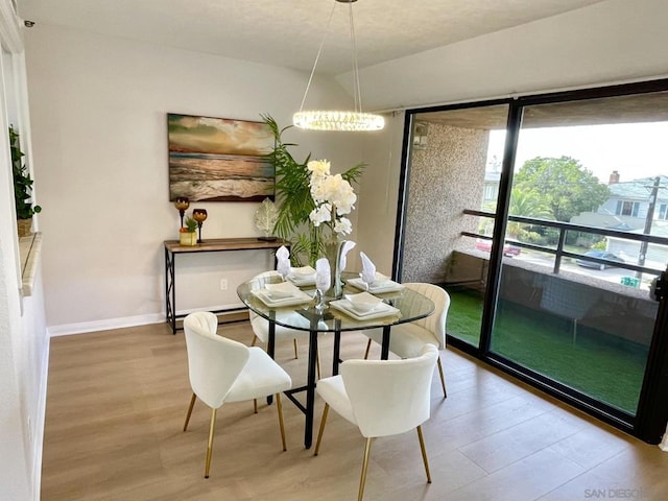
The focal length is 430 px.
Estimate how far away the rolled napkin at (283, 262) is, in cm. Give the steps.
Edge pixels: (282, 245), (285, 279)
Real span ≈ 22.7 cm
Span in pixels = sqrt((285 - 282)^2 + (279 - 245)^2) = 34 px
Distance = focal length * real span / span in pixels = 430 * 22.7 / 34 = 287.1 cm
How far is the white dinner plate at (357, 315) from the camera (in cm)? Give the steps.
Edge pixels: (330, 306), (398, 310)
Real span ≈ 37.5 cm
Span in pixels = sqrt((398 - 330)^2 + (310 - 306)^2) = 68 px
Distance = focal length * real span / span in pixels = 430 * 37.5 / 68 = 237.1 cm
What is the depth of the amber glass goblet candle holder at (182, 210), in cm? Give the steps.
Edge pixels: (176, 198), (184, 226)
Real span ≈ 25.9 cm
Span in pixels = sqrt((184 - 176)^2 + (226 - 198)^2) = 29 px
Distance = focal length * real span / span in pixels = 430 * 25.9 / 29 = 384.0 cm
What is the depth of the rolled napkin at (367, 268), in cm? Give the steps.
Edge pixels: (366, 254), (369, 285)
Real span ≈ 20.4 cm
Span in pixels = sqrt((369 - 366)^2 + (285 - 254)^2) = 31 px
Distance = focal length * real span / span in pixels = 430 * 20.4 / 31 = 283.0 cm
